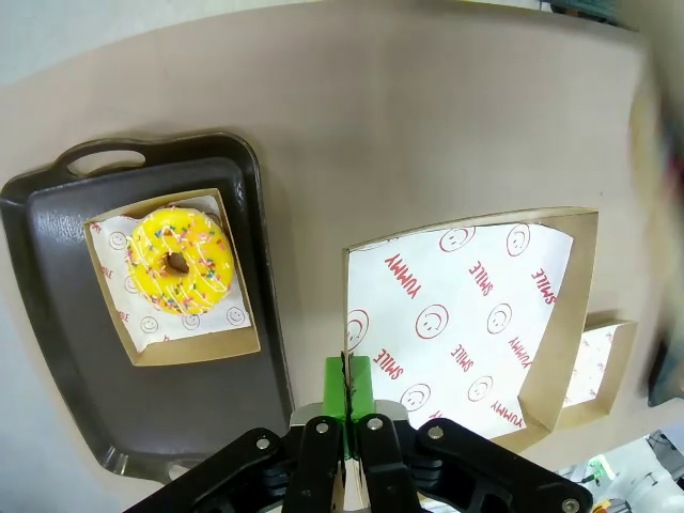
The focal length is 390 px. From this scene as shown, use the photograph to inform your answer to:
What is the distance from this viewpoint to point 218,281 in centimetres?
29.9

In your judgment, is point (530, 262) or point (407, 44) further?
point (407, 44)

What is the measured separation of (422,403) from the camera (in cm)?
17.0

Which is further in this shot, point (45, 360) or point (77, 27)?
point (45, 360)

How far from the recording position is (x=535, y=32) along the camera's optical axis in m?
0.28

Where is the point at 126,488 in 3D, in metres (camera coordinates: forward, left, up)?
(0.445, 0.320, -0.340)

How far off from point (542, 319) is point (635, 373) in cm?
40.5

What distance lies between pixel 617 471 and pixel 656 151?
0.68 meters

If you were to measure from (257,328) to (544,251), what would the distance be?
0.26 metres

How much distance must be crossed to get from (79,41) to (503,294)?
403 mm

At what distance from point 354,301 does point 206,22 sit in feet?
0.91

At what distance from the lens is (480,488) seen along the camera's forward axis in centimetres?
8.0

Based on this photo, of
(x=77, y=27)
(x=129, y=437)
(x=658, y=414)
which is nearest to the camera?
(x=77, y=27)

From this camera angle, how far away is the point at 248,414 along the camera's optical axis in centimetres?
38.9

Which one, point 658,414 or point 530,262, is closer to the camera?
point 530,262

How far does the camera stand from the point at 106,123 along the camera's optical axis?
291 mm

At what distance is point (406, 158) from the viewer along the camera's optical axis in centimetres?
31.4

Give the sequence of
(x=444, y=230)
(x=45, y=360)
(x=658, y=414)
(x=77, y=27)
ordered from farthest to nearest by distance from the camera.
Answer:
(x=658, y=414)
(x=45, y=360)
(x=77, y=27)
(x=444, y=230)

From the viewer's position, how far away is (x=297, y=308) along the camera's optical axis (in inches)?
13.95

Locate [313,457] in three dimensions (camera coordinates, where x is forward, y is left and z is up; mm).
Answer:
(87, 7, -48)

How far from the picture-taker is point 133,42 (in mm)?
269

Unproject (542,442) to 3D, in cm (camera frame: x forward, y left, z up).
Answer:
(43.5, -27.3, -24.6)

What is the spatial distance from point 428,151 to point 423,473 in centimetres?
27.2
